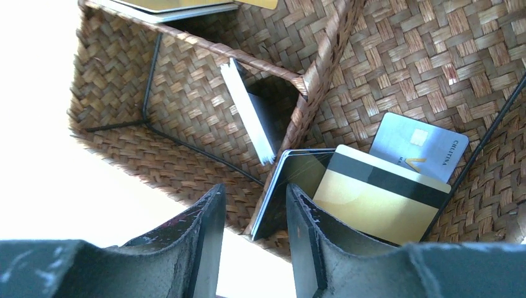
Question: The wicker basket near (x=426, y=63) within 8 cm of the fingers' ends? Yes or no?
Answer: No

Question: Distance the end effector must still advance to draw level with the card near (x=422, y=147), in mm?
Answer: 41 mm

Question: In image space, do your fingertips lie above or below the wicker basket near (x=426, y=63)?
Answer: Below

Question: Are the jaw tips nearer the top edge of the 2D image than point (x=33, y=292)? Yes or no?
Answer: Yes

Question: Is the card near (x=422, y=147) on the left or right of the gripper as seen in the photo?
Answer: Right

